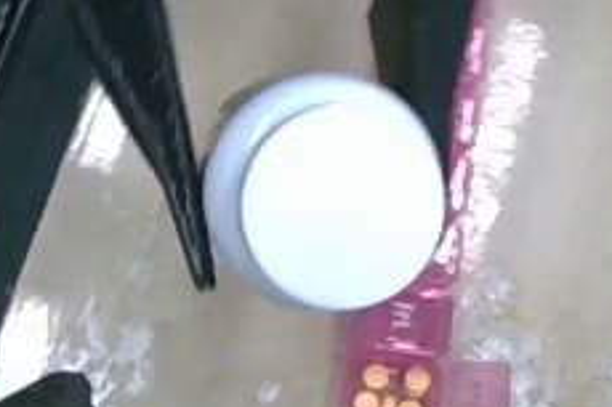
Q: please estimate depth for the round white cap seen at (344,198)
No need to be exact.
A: 0.19 meters
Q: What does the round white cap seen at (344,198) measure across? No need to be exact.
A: 0.04 meters
